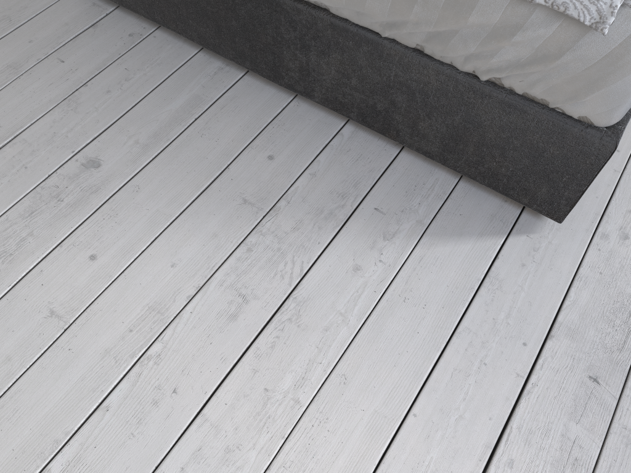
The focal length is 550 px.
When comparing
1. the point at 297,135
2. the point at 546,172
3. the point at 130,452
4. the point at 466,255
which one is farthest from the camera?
the point at 297,135

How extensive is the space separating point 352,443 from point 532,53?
0.83 metres

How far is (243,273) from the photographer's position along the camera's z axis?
1.25m

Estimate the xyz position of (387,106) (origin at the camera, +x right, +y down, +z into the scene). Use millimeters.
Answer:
(178, -317, 1354)

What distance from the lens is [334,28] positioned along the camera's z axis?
1.27 m

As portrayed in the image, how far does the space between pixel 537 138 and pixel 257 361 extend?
0.76 m

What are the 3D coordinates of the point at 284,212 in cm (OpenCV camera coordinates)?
(-8, -6, 135)

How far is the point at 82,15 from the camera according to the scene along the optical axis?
173 cm

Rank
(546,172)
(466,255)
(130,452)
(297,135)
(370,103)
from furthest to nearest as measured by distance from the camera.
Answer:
(297,135) → (370,103) → (466,255) → (546,172) → (130,452)

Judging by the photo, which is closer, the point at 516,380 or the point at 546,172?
the point at 516,380

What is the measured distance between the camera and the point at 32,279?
123cm

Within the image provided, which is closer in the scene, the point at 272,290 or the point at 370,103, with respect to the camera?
the point at 272,290

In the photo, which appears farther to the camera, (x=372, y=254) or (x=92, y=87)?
(x=92, y=87)

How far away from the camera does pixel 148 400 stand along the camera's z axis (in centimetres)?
110

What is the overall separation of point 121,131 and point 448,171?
2.90 ft

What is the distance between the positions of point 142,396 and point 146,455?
0.11 m

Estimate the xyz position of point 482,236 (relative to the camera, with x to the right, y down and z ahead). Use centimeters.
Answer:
(41, 0, 132)

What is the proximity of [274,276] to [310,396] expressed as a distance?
0.94 feet

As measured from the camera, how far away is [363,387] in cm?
112

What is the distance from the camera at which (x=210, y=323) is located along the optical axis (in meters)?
1.19

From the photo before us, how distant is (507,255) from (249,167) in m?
0.68

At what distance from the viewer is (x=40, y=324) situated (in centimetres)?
117

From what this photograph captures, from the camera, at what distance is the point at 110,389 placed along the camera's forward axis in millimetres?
1104
